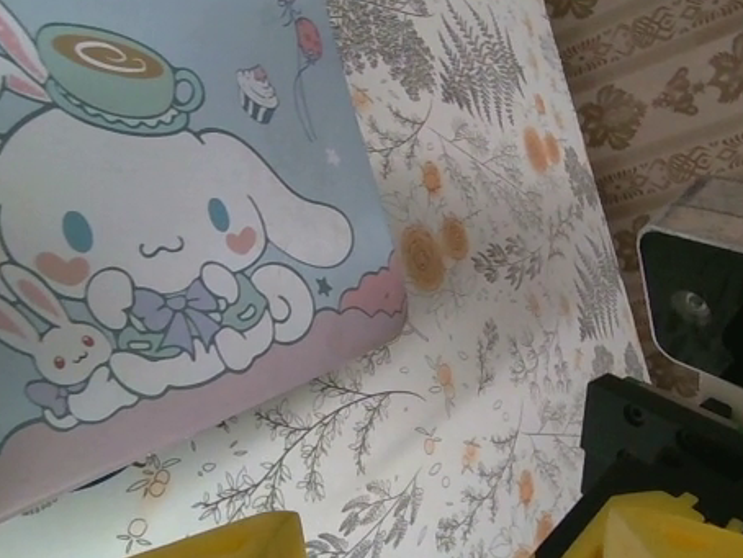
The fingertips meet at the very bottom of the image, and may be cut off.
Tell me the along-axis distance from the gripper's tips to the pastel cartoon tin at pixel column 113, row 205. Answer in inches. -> 2.2 inches
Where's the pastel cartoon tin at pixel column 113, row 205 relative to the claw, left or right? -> left
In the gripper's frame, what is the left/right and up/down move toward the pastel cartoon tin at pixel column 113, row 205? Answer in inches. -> 2.8 inches left, then 1.3 inches up
